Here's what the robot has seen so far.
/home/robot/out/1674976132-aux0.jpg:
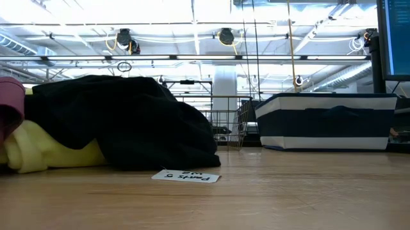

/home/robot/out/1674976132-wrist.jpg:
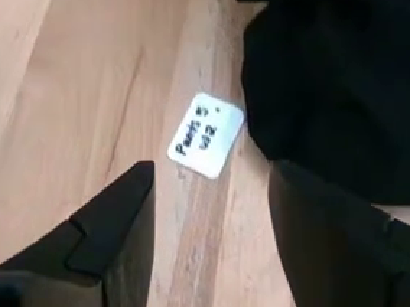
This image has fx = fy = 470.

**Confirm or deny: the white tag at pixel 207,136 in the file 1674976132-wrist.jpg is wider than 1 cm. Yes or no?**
yes

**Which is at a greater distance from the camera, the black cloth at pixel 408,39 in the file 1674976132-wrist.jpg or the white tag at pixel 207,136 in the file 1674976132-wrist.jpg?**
the white tag

